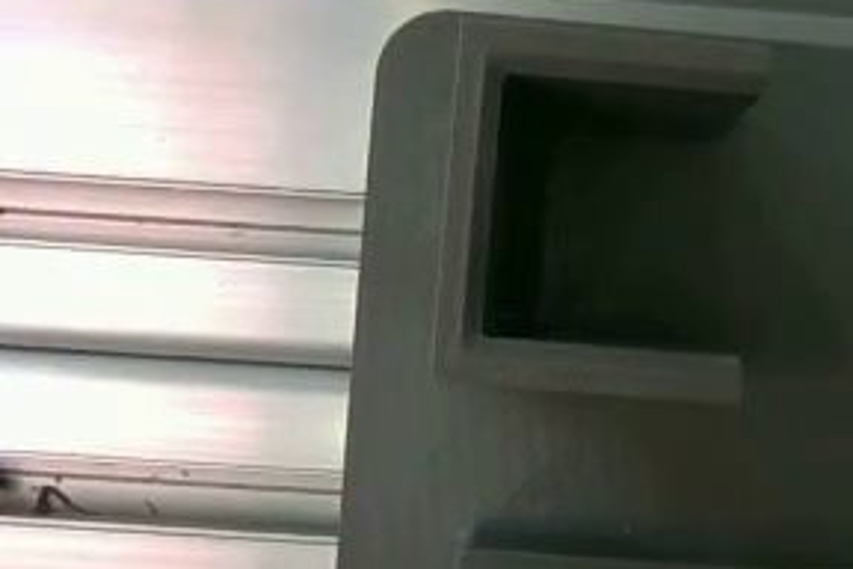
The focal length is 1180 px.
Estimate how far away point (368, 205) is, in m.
0.16
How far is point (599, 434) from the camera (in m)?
0.16
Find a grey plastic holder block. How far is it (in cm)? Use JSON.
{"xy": [576, 117], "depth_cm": 15.0}
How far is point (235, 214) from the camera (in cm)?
16.7
